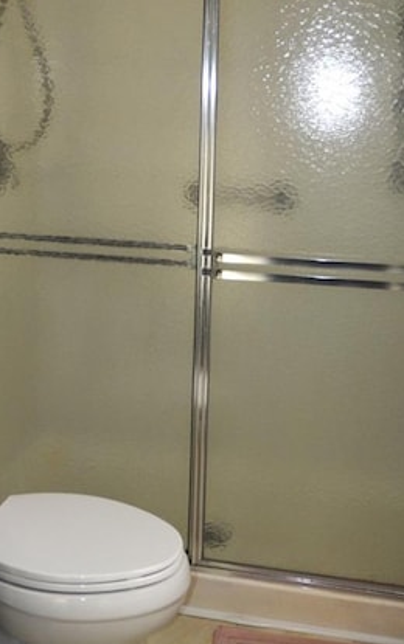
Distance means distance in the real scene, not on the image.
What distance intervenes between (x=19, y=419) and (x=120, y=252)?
2.05 feet

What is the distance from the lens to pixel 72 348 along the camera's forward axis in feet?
6.90

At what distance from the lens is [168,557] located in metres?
1.59

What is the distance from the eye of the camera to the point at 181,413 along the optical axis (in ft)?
6.75

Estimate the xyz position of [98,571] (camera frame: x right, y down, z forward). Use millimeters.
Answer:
(-205, 500, 1550)

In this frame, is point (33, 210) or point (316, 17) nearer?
point (316, 17)

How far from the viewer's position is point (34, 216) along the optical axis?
200 cm

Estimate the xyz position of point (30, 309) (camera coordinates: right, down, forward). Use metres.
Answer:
(-0.51, -0.06, 2.11)

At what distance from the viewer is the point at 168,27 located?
171 centimetres

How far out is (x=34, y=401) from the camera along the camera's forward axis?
2185mm

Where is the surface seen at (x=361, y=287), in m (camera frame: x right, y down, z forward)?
(0.43, -0.10, 1.78)

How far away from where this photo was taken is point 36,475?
2.24 meters

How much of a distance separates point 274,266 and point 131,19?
31.0 inches

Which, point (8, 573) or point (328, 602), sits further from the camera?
point (328, 602)

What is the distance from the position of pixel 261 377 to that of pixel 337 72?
88cm

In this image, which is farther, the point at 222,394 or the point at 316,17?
the point at 222,394

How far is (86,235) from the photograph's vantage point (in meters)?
1.97

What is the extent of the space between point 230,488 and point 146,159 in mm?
994

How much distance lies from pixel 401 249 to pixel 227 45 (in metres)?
0.72

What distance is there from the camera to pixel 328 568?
6.73 feet

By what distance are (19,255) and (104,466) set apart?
2.26ft
